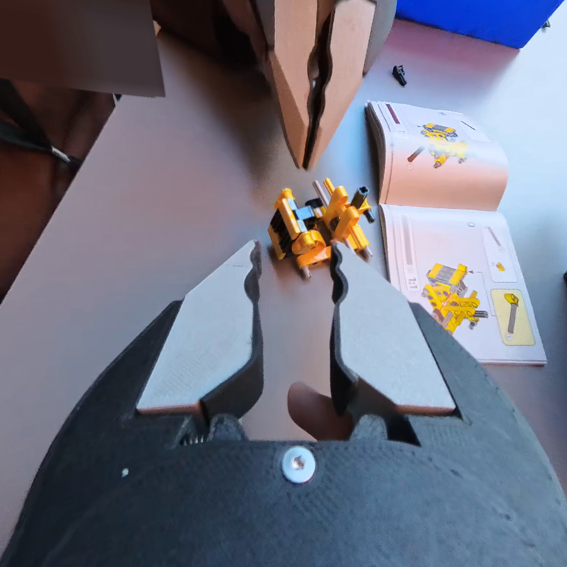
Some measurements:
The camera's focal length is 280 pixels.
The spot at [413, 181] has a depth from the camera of 212mm.
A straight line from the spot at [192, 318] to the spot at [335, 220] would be 118mm long.
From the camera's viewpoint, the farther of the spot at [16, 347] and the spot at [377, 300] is the spot at [16, 347].
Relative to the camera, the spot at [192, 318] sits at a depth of 89mm.
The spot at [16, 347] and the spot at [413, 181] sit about 280mm from each other.
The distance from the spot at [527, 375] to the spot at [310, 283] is 153mm.
